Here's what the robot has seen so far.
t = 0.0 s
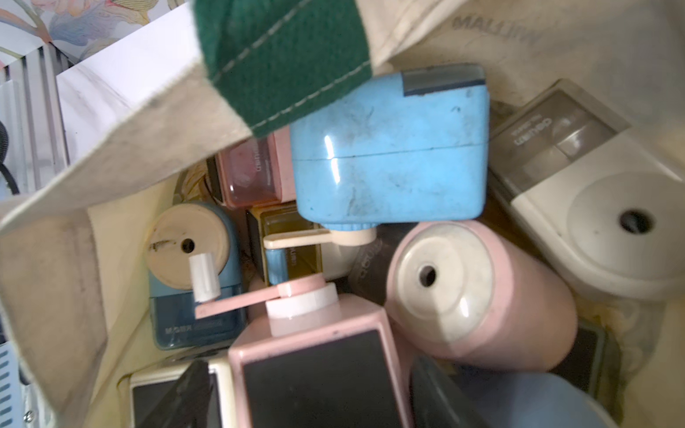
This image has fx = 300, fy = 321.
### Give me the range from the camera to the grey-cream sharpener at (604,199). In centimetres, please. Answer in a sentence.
Looking through the camera, the grey-cream sharpener at (604,199) is about 11.7 centimeters away.

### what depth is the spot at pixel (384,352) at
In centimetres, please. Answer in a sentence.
Along the camera's viewing axis, the spot at pixel (384,352) is 8.7 centimeters out.

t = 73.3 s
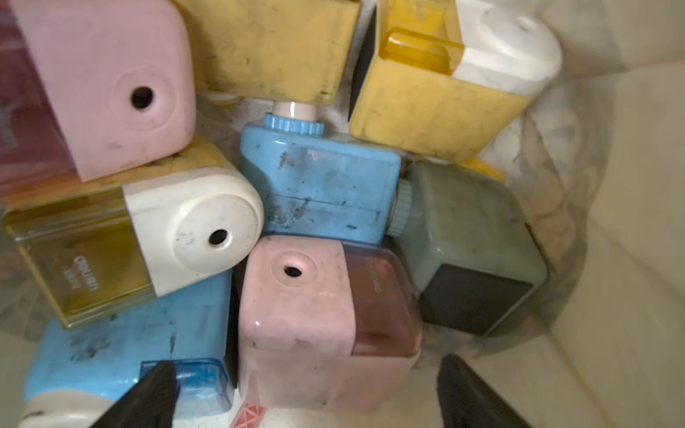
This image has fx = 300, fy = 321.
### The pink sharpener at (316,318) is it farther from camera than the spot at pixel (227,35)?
yep

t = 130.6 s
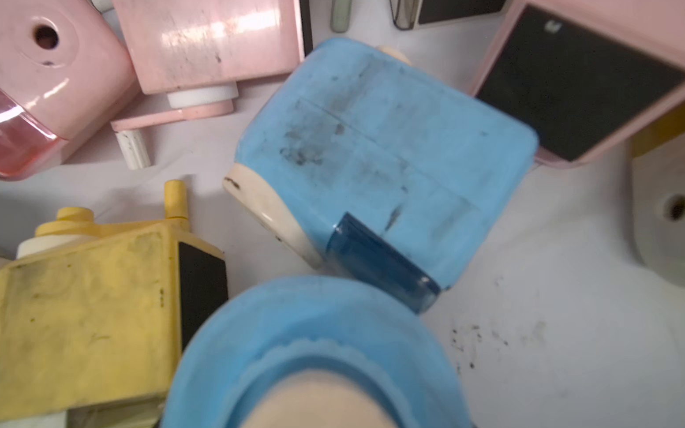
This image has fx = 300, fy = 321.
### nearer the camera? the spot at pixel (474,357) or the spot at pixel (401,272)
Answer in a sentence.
Measured from the camera, the closer of the spot at pixel (474,357) and the spot at pixel (401,272) is the spot at pixel (401,272).

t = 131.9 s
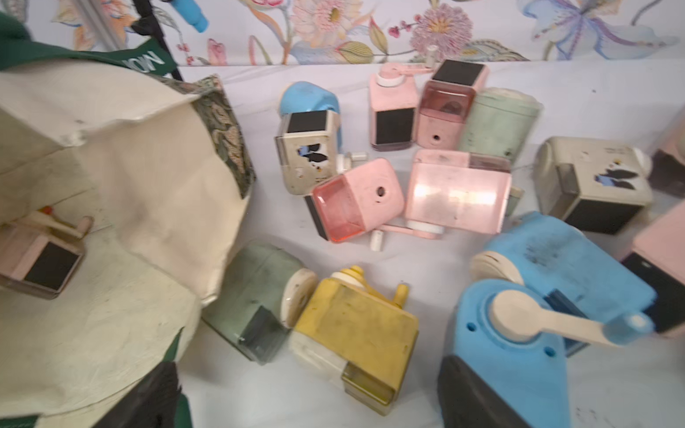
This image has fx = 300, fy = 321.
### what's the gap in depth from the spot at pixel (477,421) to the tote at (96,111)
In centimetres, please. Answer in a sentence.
The camera's distance to the tote at (96,111) is greater than its distance to the spot at pixel (477,421) by 7.7 centimeters.

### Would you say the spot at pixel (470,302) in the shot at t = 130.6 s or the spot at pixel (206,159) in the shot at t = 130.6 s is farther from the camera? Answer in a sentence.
Between the spot at pixel (470,302) in the shot at t = 130.6 s and the spot at pixel (206,159) in the shot at t = 130.6 s, the object deeper in the scene is the spot at pixel (206,159) in the shot at t = 130.6 s.

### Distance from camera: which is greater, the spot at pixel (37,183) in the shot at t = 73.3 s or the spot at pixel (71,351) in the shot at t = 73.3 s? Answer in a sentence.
Of the two, the spot at pixel (37,183) in the shot at t = 73.3 s and the spot at pixel (71,351) in the shot at t = 73.3 s, the farther is the spot at pixel (71,351) in the shot at t = 73.3 s.

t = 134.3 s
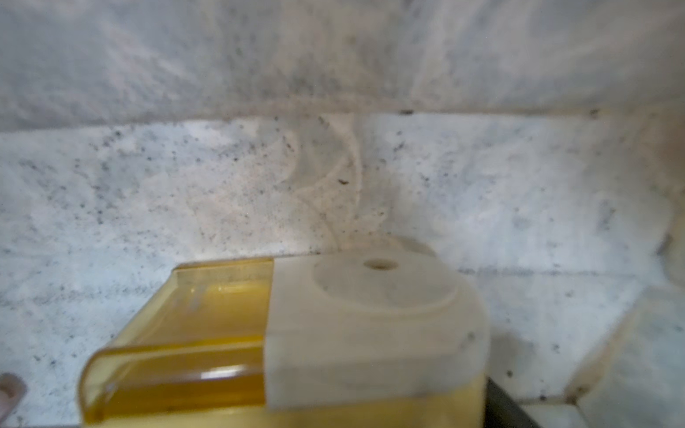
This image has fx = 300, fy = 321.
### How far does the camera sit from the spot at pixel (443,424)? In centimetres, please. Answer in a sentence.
In camera coordinates, the spot at pixel (443,424) has a depth of 6.3 centimeters.

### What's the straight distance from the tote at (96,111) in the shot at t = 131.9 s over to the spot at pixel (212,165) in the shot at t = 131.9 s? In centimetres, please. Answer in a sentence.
The 3D distance between the tote at (96,111) in the shot at t = 131.9 s and the spot at pixel (212,165) in the shot at t = 131.9 s comes to 10.9 centimeters.

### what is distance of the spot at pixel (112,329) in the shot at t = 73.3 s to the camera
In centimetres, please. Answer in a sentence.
The camera is separated from the spot at pixel (112,329) in the shot at t = 73.3 s by 12.5 centimeters.

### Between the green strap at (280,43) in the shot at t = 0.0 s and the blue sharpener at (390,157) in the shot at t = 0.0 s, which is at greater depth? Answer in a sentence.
Comparing how far the green strap at (280,43) in the shot at t = 0.0 s and the blue sharpener at (390,157) in the shot at t = 0.0 s are from the camera, the farther is the blue sharpener.

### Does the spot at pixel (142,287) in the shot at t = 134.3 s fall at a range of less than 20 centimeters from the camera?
yep

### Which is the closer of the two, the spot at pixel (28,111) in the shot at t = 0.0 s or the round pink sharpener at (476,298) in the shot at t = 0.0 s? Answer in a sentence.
Out of the spot at pixel (28,111) in the shot at t = 0.0 s and the round pink sharpener at (476,298) in the shot at t = 0.0 s, closest to the camera is the round pink sharpener at (476,298) in the shot at t = 0.0 s.

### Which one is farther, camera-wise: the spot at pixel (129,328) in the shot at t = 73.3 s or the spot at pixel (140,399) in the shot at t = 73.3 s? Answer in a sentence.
Ranking the spot at pixel (129,328) in the shot at t = 73.3 s and the spot at pixel (140,399) in the shot at t = 73.3 s by depth, the farther comes out as the spot at pixel (129,328) in the shot at t = 73.3 s.

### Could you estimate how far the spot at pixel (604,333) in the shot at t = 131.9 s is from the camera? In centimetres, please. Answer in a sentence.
The camera sees the spot at pixel (604,333) in the shot at t = 131.9 s at a depth of 18.1 centimeters.

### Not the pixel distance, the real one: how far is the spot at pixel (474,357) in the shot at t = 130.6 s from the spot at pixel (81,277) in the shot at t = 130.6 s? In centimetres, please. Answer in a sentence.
The 3D distance between the spot at pixel (474,357) in the shot at t = 130.6 s and the spot at pixel (81,277) in the shot at t = 130.6 s comes to 14.2 centimeters.

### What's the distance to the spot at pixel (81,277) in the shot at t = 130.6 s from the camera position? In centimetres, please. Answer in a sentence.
The spot at pixel (81,277) in the shot at t = 130.6 s sits 8.8 centimeters from the camera.

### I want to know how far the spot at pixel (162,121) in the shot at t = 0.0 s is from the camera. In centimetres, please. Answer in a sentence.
The estimated depth of the spot at pixel (162,121) in the shot at t = 0.0 s from the camera is 6.7 centimeters.

